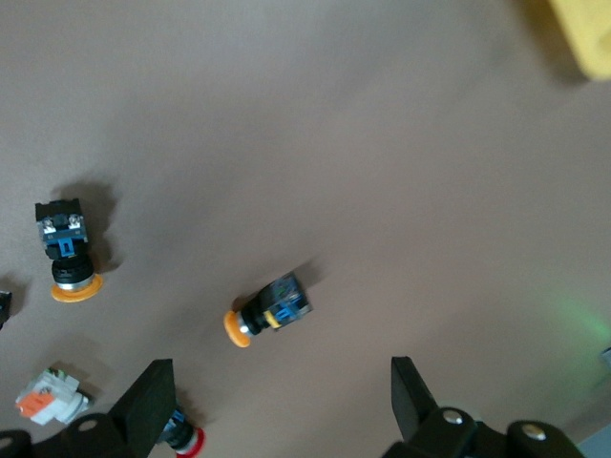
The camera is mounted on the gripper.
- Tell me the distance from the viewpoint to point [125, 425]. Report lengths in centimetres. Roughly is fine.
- Estimated at 11 cm.
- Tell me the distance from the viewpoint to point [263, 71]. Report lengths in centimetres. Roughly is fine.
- Estimated at 28 cm.
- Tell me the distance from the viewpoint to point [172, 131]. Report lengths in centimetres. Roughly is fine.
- Estimated at 29 cm.
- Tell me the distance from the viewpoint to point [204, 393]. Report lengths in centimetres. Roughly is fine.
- Estimated at 42 cm.
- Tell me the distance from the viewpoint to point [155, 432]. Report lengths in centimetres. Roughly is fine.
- Estimated at 13 cm.
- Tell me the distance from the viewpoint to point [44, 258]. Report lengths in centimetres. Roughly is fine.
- Estimated at 32 cm.
